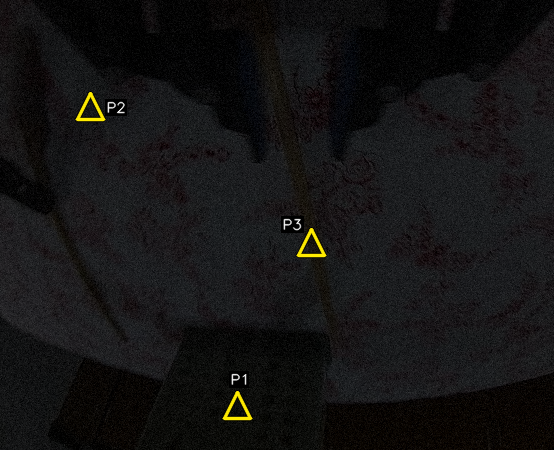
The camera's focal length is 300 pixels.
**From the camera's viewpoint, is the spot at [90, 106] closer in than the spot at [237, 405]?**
yes

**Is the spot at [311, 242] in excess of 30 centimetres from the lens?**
no

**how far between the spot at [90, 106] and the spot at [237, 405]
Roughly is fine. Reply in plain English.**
roughly 21 centimetres

